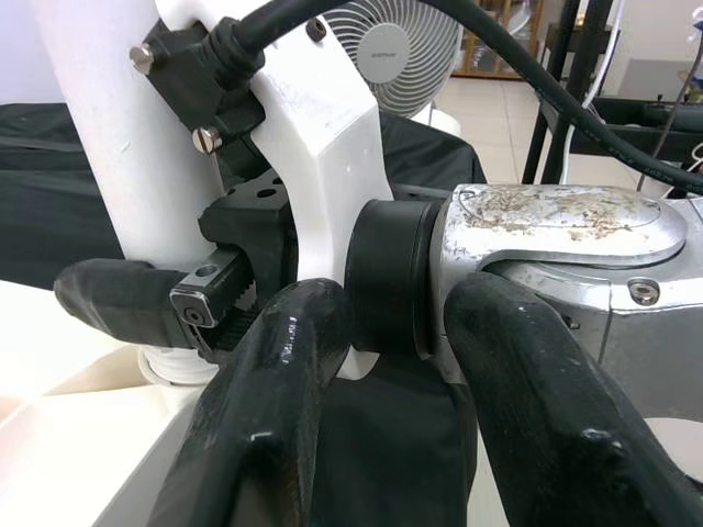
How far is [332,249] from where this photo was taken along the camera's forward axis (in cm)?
11.5

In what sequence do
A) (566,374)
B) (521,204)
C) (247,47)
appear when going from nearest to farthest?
(566,374)
(247,47)
(521,204)

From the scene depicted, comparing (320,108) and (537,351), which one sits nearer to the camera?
(537,351)

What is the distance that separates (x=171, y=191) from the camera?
0.138 metres

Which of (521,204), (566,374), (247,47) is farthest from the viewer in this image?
(521,204)

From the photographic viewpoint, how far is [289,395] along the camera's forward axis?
0.204ft

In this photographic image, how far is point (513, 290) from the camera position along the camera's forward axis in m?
0.081

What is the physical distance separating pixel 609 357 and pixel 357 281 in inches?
2.50

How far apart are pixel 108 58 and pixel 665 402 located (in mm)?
168

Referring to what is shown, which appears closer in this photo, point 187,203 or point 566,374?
point 566,374

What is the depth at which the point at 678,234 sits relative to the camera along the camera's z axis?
10.8 centimetres

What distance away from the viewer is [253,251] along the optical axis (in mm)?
125

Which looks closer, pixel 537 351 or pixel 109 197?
pixel 537 351

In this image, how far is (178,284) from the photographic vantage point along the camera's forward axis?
0.124 m

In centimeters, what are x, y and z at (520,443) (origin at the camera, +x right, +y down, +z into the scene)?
(2.3, 2.5, 6.4)

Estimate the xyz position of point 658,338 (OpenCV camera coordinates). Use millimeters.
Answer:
(68, 16, 102)

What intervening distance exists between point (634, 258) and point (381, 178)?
70 millimetres

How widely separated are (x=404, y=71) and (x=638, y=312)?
59.9 cm

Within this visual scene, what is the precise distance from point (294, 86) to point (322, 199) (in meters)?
0.027

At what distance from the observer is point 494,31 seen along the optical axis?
103 mm

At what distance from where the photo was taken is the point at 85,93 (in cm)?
12.3

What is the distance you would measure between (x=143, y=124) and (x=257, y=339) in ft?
0.296

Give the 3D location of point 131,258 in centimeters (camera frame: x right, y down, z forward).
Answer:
(-7.6, -0.3, 15.0)
